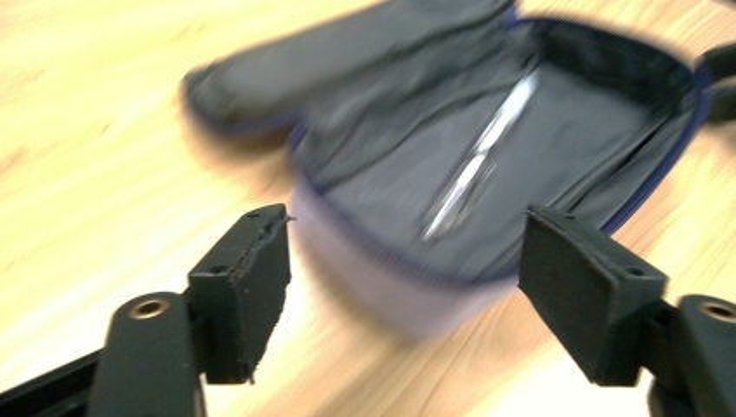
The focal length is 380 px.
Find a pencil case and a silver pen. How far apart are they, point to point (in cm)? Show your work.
Pencil case: at (387, 84), depth: about 20.5 cm
Silver pen: at (445, 216), depth: about 19.5 cm
Offset in the image plane: about 7.7 cm
Depth offset = 20.5 - 19.5 = 1.0 cm
Straight-line distance = sqrt(offset in the image plane^2 + depth offset^2) = sqrt(7.7^2 + 1.0^2) = 7.8 cm
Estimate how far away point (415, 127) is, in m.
0.22
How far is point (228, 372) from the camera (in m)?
0.07
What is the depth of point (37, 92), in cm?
22.5
